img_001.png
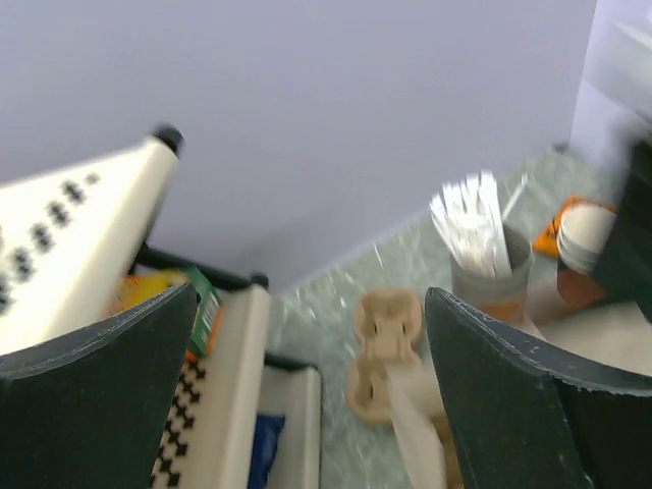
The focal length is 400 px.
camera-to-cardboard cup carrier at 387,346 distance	57.6cm
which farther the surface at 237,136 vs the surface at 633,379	The surface at 237,136
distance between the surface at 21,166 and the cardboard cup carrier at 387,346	52.8cm
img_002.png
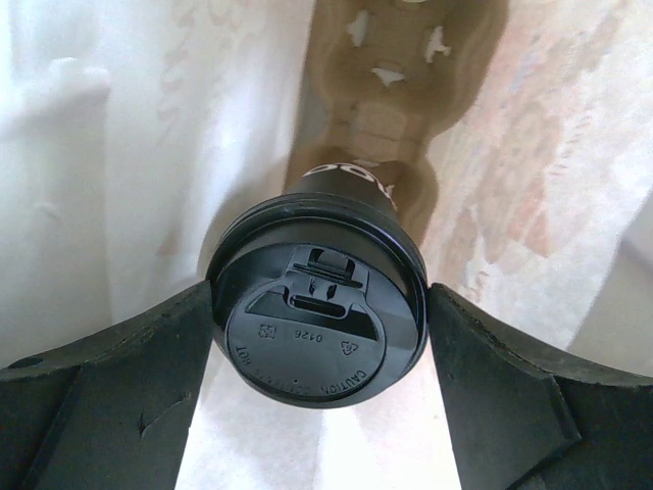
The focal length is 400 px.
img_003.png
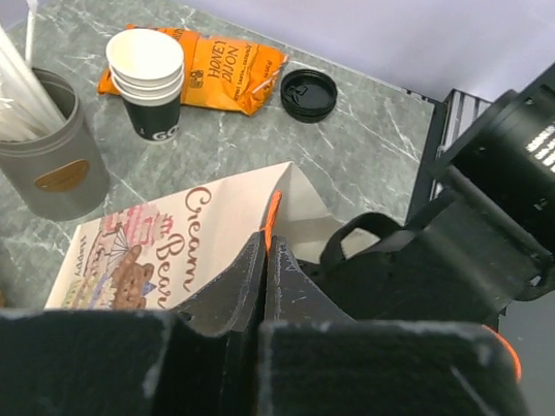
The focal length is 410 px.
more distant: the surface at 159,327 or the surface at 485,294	The surface at 485,294
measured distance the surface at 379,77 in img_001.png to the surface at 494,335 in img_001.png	60.2cm
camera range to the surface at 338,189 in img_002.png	16.4cm
